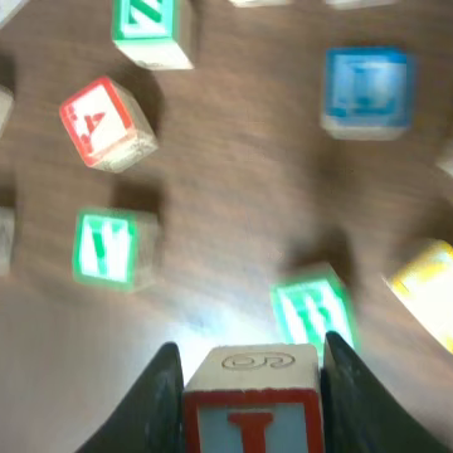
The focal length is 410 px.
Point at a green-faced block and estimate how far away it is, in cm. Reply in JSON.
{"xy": [311, 301], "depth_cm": 17.5}
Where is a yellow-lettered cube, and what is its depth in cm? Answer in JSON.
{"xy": [439, 287], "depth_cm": 16.7}
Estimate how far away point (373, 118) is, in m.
0.171
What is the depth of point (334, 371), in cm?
7.9
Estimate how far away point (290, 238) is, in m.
0.206
